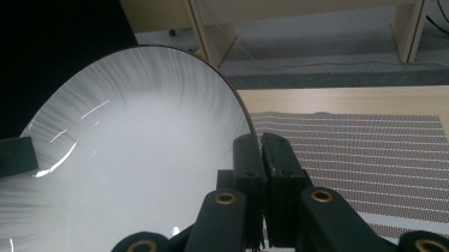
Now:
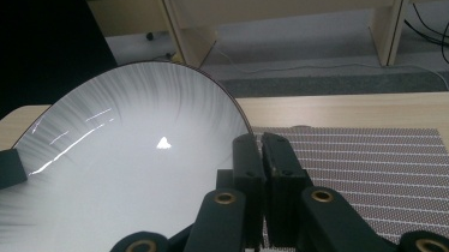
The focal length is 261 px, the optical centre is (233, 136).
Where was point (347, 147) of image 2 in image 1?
[360, 129]
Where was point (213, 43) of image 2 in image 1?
[233, 40]
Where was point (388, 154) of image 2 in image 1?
[395, 135]
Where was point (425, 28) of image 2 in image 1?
[448, 24]
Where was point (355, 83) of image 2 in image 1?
[374, 79]
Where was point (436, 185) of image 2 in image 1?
[433, 159]
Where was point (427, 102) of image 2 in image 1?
[433, 94]
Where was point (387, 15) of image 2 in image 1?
[408, 12]
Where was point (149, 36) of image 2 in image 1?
[172, 32]
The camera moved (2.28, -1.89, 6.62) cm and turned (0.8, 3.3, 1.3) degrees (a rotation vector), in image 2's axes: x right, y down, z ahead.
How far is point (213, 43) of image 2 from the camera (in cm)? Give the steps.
Match in image 1: (233, 40)
Lens distortion: small
Without the rotation = (233, 40) rotated by (-0.8, -3.3, -1.3) degrees = (216, 44)
Parallax in x = 216 - 213 = 3 px, too small to triangulate
Estimated depth ≈ 197.4 cm
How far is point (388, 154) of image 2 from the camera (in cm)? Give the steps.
Match in image 1: (395, 135)
Lens distortion: small
Without the rotation = (395, 135) rotated by (-0.8, -3.3, -1.3) degrees = (375, 135)
Parallax in y = 135 - 154 = -19 px
Pixels from centre = 135 - 136 = -1 px
Depth = (focal length · move down - pixels from centre · move ahead) / parallax = (261 · (-1.89) - (-1) · 6.62) / (-19) = (-493.29 - (-6.62)) / (-19) = -486.67 / (-19) = 25.6 cm
